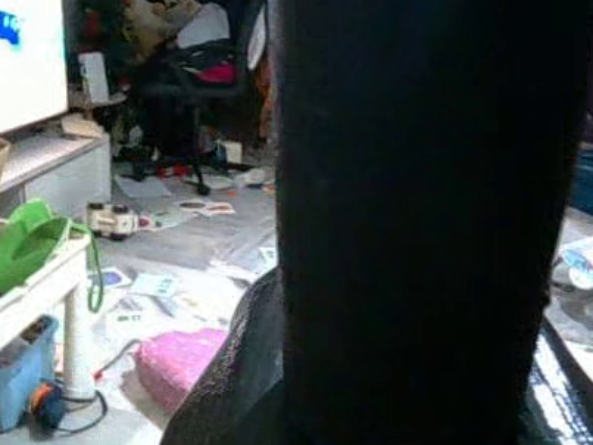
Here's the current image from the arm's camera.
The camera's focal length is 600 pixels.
**So how far away from us is the white table at 6,317 in this picture in cm?**
101.7

**Camera distance of the spot at 543,426 in cm?**
5.9

